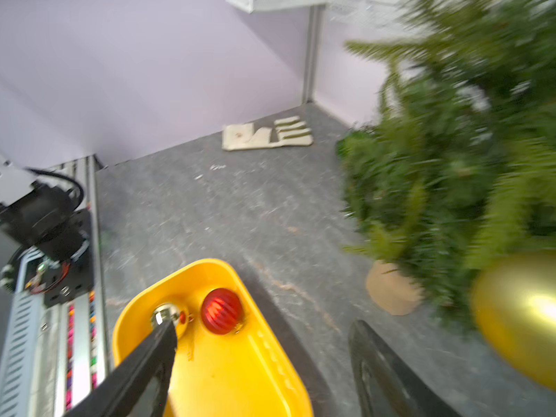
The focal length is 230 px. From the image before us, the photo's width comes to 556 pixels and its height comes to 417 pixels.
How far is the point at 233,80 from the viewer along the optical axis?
0.692 m

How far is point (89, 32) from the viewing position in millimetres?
469

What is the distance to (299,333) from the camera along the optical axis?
0.350 meters

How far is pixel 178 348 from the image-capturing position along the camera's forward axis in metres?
0.328

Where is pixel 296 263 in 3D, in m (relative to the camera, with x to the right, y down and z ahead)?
(0.031, 0.092, 0.424)

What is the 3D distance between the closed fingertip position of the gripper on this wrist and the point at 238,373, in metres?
0.271

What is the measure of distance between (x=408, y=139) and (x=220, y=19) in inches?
24.68

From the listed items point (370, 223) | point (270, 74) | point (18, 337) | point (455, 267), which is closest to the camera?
point (455, 267)

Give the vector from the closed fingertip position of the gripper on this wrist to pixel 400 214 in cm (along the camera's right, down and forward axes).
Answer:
(10.4, -4.4, 10.1)

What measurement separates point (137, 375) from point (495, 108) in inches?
10.05

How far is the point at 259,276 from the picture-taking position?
406 mm

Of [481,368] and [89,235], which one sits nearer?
[481,368]

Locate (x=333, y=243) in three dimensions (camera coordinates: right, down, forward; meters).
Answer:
(0.103, 0.061, 0.454)

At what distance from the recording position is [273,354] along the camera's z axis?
0.298 m

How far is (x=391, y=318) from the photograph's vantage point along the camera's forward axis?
369mm

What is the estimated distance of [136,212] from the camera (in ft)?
1.623

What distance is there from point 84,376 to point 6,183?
26.4 centimetres

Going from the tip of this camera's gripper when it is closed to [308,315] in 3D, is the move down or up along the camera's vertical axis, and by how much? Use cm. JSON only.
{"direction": "down", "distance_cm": 10.4}

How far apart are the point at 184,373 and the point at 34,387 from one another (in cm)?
19.8

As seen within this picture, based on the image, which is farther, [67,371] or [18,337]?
[18,337]

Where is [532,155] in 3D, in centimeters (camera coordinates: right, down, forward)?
(16.4, -3.2, 16.4)

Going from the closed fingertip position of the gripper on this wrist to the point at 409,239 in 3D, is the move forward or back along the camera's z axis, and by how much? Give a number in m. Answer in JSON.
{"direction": "forward", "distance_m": 0.100}

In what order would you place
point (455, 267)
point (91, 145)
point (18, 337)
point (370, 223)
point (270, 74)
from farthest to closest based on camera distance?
point (270, 74)
point (91, 145)
point (18, 337)
point (370, 223)
point (455, 267)

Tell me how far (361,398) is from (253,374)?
0.271 metres

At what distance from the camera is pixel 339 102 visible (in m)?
0.772

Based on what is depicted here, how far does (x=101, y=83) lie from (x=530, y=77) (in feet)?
2.391
